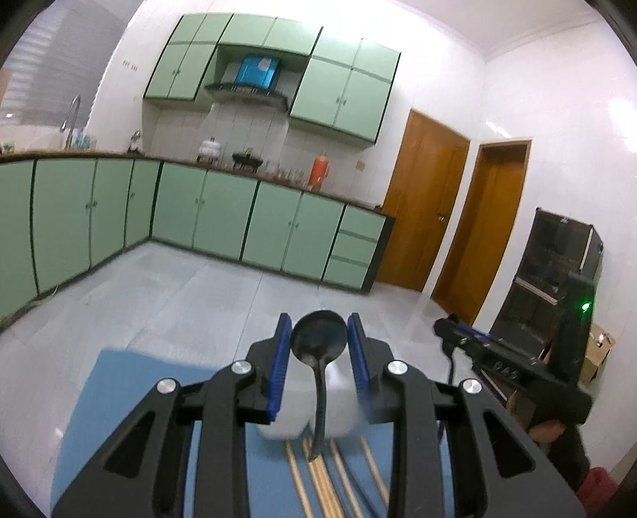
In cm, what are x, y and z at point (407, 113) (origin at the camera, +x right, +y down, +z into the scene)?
(98.2, -160.7, 229.8)

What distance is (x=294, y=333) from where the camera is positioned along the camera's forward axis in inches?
4.64

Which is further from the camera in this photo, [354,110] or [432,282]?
[432,282]

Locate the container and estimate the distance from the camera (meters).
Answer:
[285, 421], 0.252 meters

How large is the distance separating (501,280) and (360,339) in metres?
2.333

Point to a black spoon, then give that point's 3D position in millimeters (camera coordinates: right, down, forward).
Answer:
(318,339), at (0, 39, 117)

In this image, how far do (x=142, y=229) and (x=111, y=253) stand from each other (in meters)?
0.472

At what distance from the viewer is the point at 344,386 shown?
0.244m

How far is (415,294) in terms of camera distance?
2.797 metres

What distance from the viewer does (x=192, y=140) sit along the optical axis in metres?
2.205

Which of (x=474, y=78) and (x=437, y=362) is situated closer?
(x=437, y=362)

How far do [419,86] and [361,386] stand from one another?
3.136 metres

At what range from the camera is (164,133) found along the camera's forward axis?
213.1cm

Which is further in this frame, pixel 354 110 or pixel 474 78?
pixel 474 78

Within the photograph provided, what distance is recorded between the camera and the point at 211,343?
1.091 meters

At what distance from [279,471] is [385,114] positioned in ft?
9.373

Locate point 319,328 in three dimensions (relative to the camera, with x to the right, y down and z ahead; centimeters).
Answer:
(0.0, 3.4, 12.0)

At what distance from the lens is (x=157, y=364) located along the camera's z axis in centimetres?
30.3

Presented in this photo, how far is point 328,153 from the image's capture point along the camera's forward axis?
2.393 m

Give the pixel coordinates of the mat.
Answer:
(134, 401)
